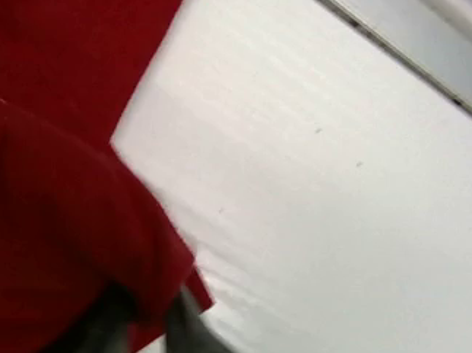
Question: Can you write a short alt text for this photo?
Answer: A blurry close-up of folded red fabric beside a pale flat surface with a few small dark marks.

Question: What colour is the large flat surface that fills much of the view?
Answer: The flat surface is white.

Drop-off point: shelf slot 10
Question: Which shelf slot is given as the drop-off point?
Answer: Slot 10

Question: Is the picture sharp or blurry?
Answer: Blurry, especially lower left

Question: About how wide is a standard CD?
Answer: A standard CD is about 12 centimetres across.

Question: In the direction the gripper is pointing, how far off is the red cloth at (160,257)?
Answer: 1.1 cm.

